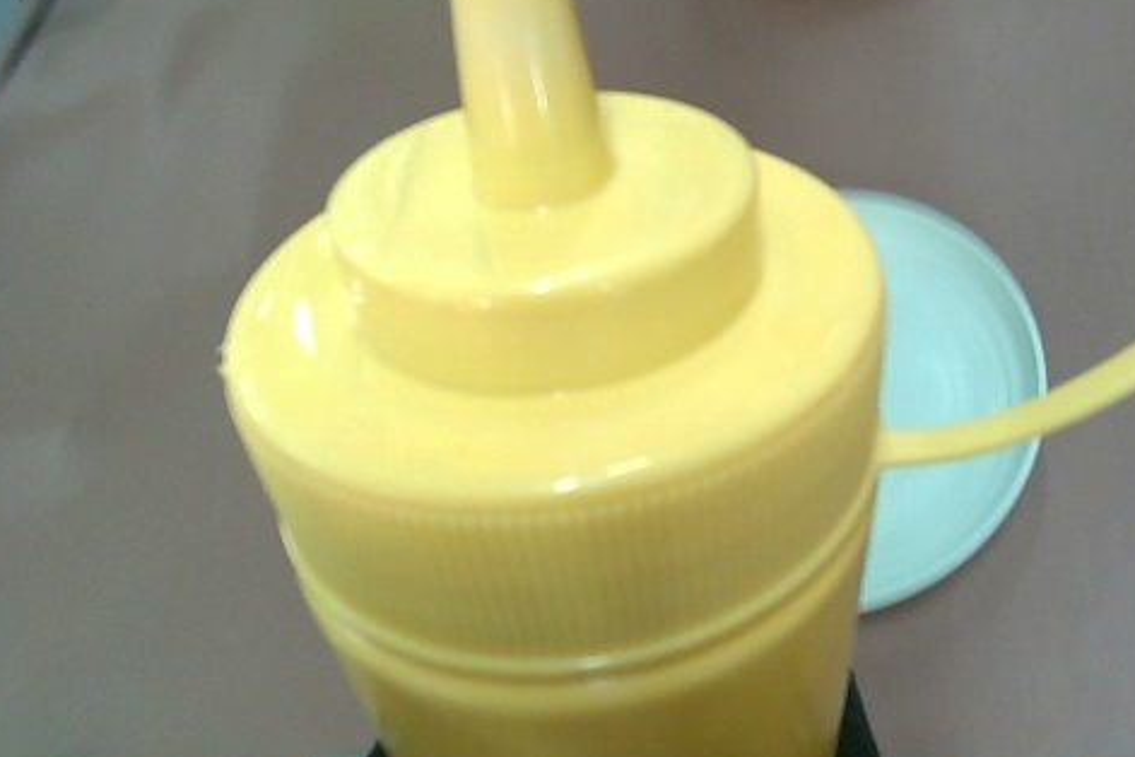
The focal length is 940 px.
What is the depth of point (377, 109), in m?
0.619
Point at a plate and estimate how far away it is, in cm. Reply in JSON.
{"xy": [962, 338], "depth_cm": 42.0}
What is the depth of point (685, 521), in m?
0.070
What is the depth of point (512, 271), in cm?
7.0
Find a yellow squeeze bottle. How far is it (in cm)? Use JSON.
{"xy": [555, 374], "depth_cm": 7.1}
